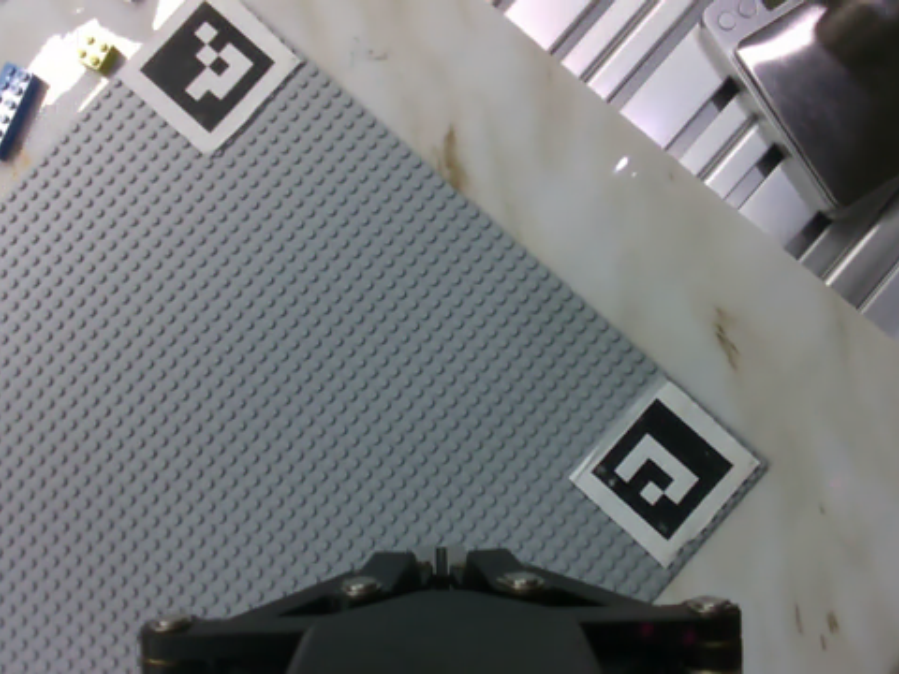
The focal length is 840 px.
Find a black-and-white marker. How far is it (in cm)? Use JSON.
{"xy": [669, 467], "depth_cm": 42.6}
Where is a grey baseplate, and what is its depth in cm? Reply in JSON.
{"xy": [236, 373], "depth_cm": 43.1}
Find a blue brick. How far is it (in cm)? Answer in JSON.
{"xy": [15, 90], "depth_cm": 43.9}
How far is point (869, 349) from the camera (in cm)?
43.2
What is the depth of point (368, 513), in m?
0.43
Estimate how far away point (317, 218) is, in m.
0.44
